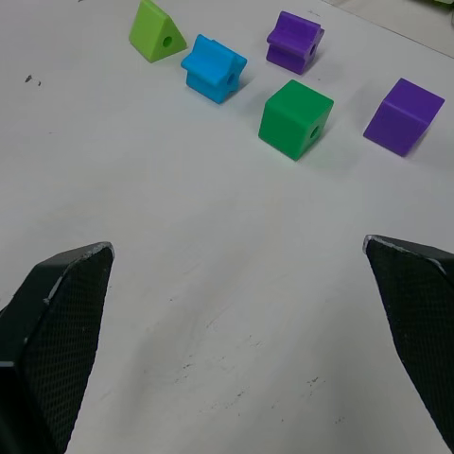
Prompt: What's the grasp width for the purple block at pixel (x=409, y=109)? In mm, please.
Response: 28mm.

